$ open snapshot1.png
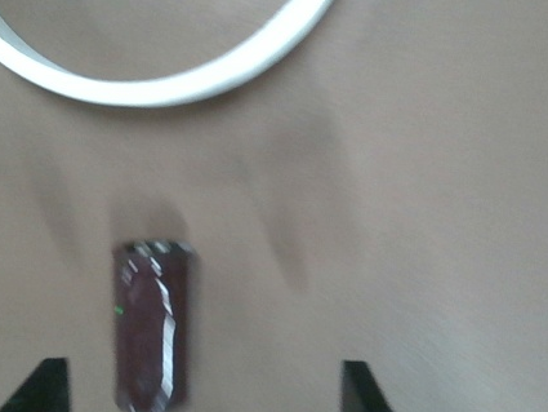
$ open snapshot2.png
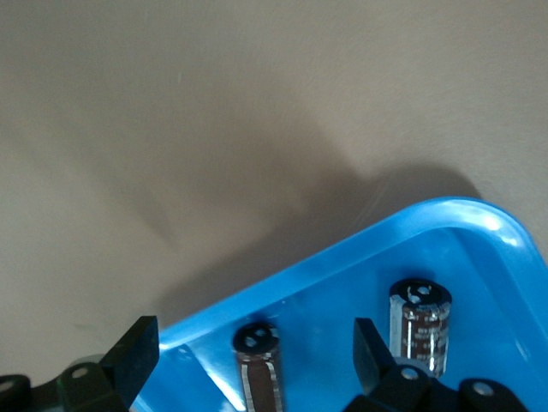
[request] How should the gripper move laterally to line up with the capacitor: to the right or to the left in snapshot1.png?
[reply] Left.
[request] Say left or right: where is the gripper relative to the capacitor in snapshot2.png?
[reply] Left.
